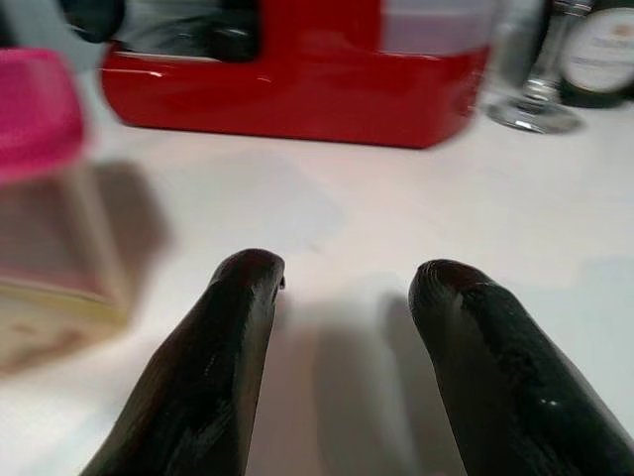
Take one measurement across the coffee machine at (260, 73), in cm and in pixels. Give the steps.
Actual size: about 24.8 cm
Edge pixels: (100, 73), (481, 73)
Size in the image = 481 - 100 = 381 px
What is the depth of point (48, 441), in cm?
9.9
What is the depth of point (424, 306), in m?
0.100
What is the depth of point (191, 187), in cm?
20.8
